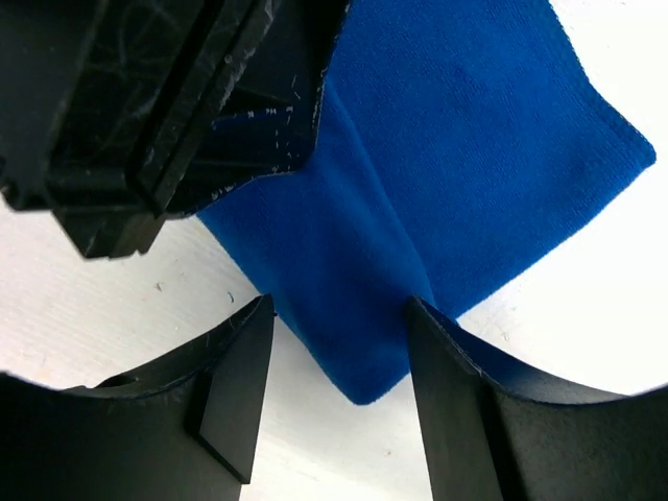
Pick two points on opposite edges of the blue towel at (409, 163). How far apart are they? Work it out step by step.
Physical size ≈ 15.2 cm
Endpoints: (259, 290), (563, 33)
Apparent size = sqrt((563 - 259)^2 + (290 - 33)^2) = 398 px
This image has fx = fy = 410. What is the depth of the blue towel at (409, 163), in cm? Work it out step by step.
Distance = focal length * physical size / apparent size = 410 * 15.2 / 398 = 15.7 cm
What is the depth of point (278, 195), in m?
0.15
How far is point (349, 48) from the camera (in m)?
0.15
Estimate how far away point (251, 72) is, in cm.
8.8
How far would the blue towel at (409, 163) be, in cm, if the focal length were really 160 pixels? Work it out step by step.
Distance = focal length * physical size / apparent size = 160 * 15.2 / 398 = 6.1 cm
